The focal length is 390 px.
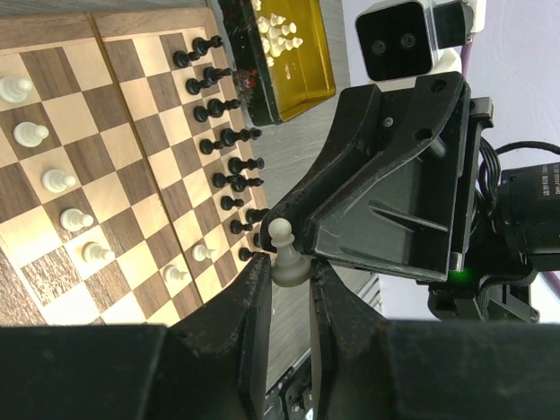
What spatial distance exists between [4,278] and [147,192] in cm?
11.9

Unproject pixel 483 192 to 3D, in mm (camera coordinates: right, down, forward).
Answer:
(133, -11, 248)

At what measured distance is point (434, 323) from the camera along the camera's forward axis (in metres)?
0.033

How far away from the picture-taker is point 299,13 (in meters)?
0.527

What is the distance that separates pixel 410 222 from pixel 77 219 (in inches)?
8.62

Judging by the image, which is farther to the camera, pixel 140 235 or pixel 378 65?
pixel 140 235

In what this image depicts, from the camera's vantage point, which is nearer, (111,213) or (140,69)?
(111,213)

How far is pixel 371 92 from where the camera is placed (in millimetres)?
203

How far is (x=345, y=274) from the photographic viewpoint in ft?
2.374

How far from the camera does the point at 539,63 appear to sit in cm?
60.2

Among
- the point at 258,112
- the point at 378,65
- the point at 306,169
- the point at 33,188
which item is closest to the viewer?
the point at 378,65

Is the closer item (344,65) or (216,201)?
(216,201)

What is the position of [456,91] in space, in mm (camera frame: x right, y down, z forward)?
(82, -55, 178)

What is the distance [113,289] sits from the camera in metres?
0.303

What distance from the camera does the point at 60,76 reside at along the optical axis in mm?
270

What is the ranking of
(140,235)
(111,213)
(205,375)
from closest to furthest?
(205,375) < (111,213) < (140,235)

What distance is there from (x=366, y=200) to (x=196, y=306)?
0.267m

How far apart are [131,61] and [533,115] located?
62.5cm

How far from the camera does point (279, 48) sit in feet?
1.688

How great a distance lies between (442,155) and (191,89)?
26.0cm

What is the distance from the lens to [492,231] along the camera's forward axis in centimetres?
26.4

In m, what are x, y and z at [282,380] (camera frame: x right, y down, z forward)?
(0.003, 0.239, 0.543)

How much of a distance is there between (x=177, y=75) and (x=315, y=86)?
0.258m
